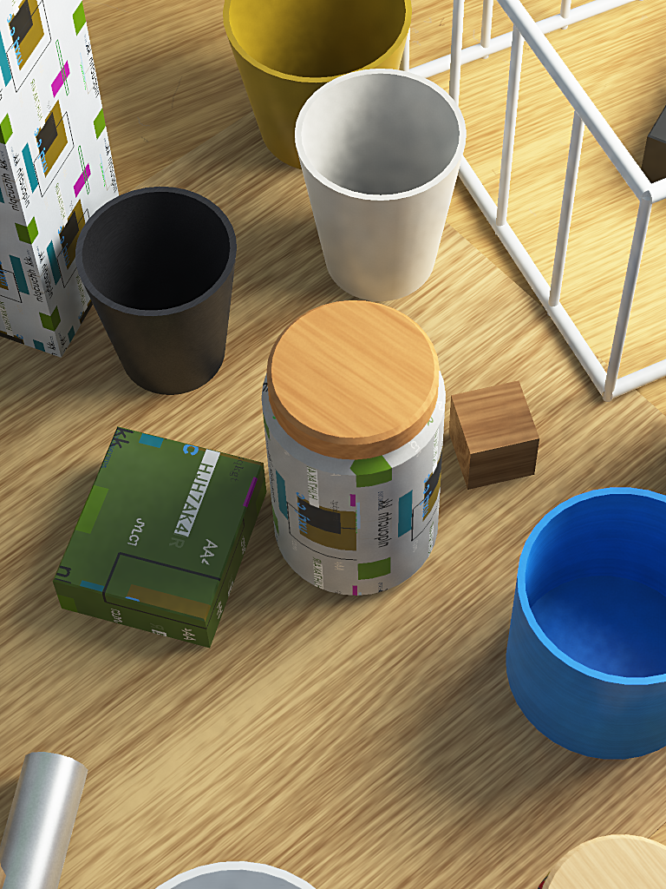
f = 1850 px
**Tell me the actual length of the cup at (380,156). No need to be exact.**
4 inches

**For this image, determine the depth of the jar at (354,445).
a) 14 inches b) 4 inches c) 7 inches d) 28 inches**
d) 28 inches

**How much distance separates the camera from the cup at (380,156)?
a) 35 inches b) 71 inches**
a) 35 inches

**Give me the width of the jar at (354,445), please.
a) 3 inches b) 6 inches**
a) 3 inches

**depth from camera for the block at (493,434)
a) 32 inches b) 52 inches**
a) 32 inches

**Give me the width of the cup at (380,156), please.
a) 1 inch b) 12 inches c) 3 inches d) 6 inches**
c) 3 inches

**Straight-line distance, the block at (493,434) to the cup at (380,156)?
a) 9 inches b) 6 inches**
b) 6 inches

